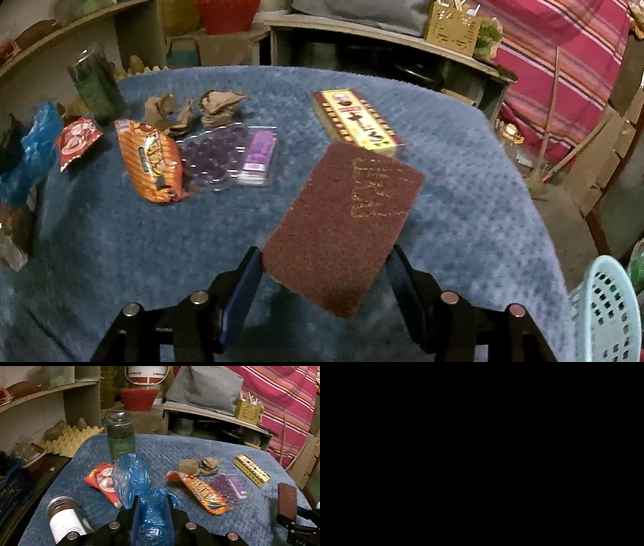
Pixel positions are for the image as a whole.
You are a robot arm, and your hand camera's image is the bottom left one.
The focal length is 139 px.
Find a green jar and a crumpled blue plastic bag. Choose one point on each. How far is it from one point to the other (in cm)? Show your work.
Green jar: pixel (121, 435), depth ≈ 23.4 cm
Crumpled blue plastic bag: pixel (130, 475), depth ≈ 15.0 cm
Gap in the image plane ≈ 7.1 cm
Depth gap = 23.4 - 15.0 = 8.4 cm
Straight-line distance = √(gap in the image plane² + depth gap²) = √(7.1² + 8.4²) = 11.0 cm
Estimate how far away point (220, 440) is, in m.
0.851
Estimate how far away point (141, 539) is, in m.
0.109
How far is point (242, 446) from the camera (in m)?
0.444
